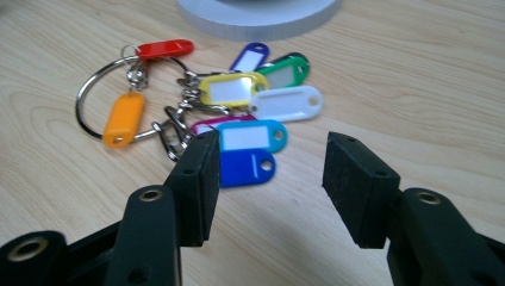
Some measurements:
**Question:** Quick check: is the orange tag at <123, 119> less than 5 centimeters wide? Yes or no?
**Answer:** yes

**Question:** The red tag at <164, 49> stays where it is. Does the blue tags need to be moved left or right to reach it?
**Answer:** left

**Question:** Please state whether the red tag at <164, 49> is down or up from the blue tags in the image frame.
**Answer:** up

